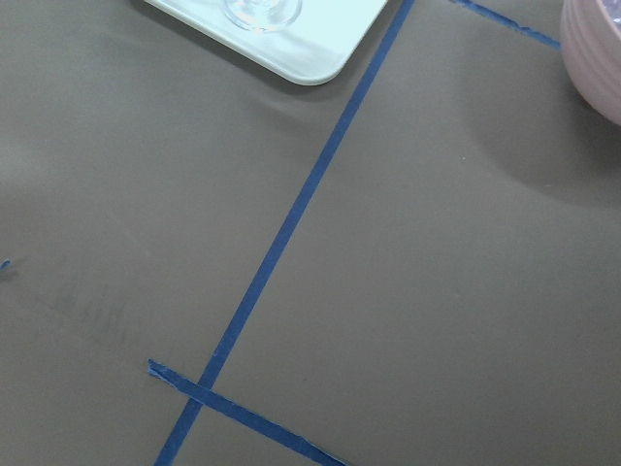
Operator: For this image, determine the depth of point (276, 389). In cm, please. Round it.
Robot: 30
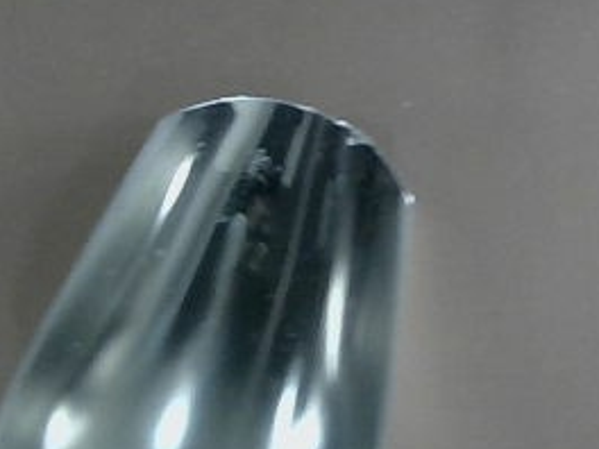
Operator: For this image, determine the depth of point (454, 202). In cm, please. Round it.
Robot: 31
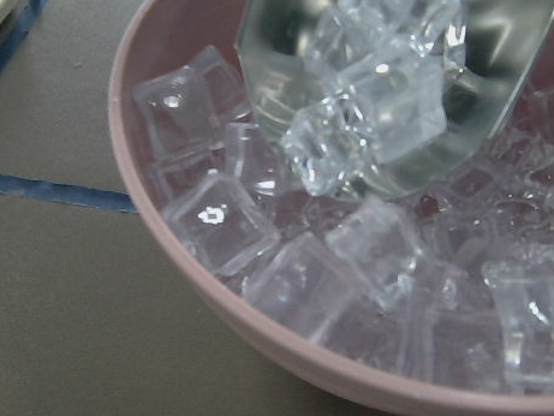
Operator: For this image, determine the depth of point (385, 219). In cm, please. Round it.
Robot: 15
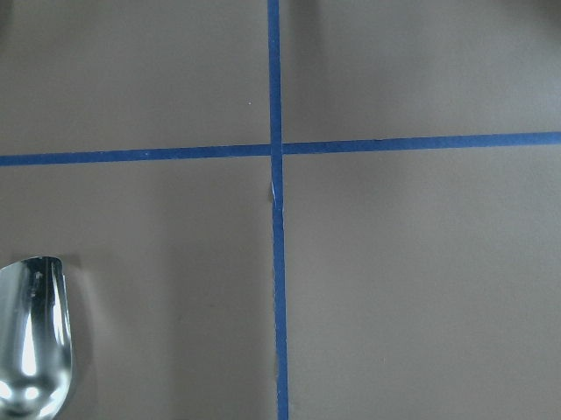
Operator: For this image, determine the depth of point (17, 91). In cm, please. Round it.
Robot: 38
